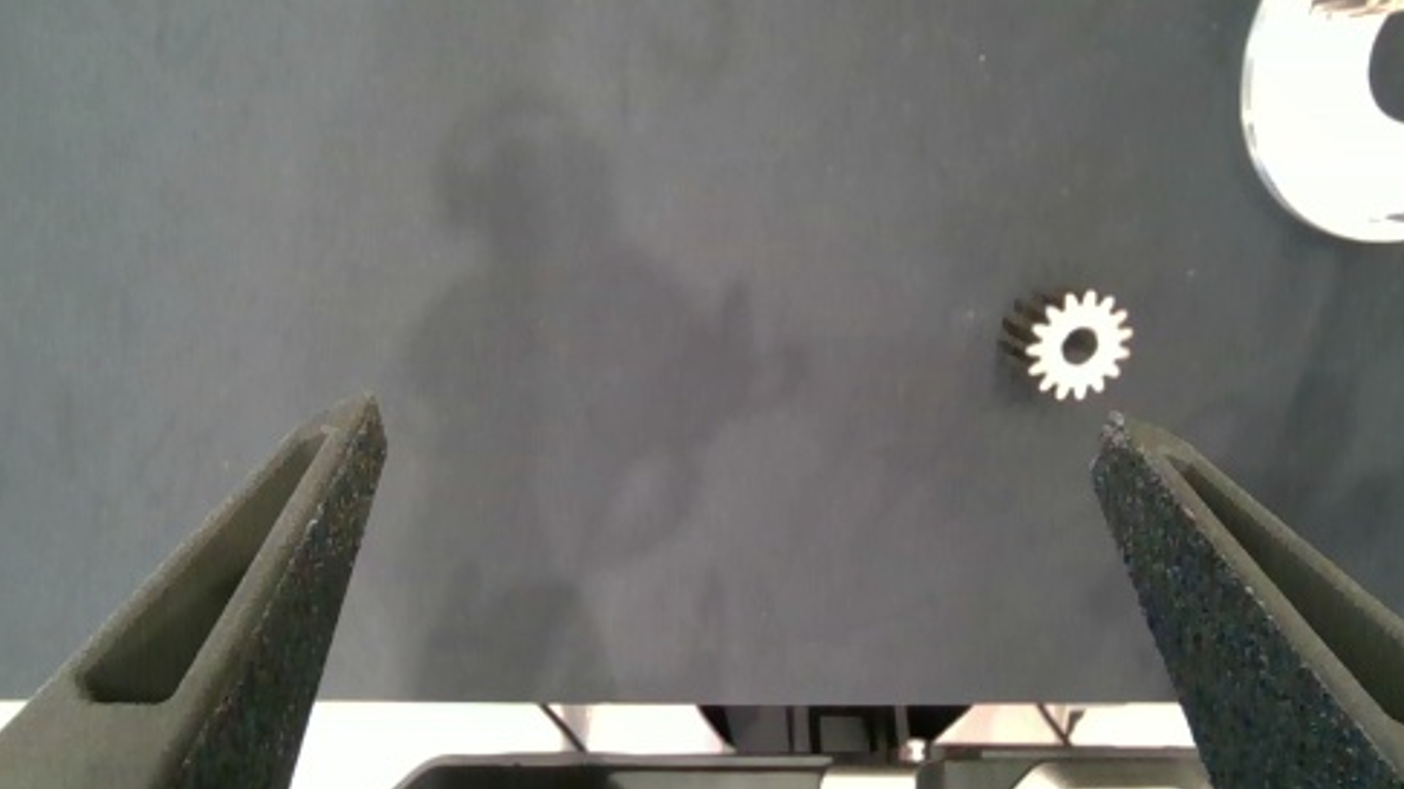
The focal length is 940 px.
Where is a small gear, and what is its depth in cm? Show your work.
Pixel: (1061, 330)
Opposite edges: (1029, 374), (1112, 297)
Apparent span = √((1112 − 1029)² + (374 − 297)²) = 113 px
Real span ≈ 4.1 cm
Depth = focal length × real span / apparent span = 940 × 4.1 / 113 = 34.1 cm
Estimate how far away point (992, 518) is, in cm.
40.3
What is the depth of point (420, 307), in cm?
35.0
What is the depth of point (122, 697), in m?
0.078
